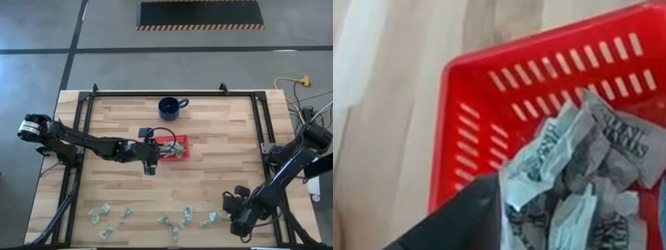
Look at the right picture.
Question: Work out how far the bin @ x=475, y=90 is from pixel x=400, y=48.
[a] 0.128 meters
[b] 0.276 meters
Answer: [a] 0.128 meters

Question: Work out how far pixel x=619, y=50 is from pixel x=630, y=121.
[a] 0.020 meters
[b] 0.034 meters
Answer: [b] 0.034 meters

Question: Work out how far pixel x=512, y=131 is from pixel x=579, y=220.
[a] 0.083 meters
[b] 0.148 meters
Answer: [a] 0.083 meters

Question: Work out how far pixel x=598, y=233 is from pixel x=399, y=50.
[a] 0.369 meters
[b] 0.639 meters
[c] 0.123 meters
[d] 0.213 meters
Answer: [d] 0.213 meters

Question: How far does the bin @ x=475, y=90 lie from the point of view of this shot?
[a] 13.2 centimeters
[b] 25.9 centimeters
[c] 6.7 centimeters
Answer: [b] 25.9 centimeters

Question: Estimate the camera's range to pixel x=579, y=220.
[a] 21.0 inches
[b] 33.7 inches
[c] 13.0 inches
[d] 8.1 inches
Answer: [d] 8.1 inches

